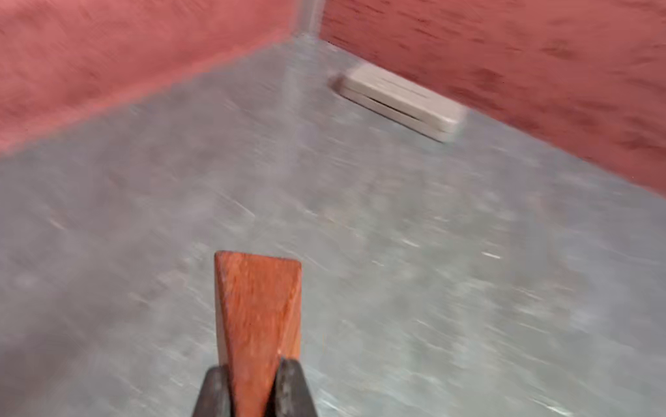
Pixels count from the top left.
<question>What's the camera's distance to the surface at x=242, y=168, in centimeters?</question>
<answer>Approximately 48.9 cm</answer>
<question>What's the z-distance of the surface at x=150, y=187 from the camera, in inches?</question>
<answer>Approximately 17.0 in</answer>
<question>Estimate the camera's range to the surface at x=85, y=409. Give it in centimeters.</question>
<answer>Approximately 28.4 cm</answer>
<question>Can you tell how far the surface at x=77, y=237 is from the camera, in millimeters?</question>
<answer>Approximately 370 mm</answer>
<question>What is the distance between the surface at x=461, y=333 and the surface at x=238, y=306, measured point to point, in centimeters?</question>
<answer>Approximately 33.5 cm</answer>
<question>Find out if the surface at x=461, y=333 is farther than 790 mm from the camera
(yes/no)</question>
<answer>No</answer>
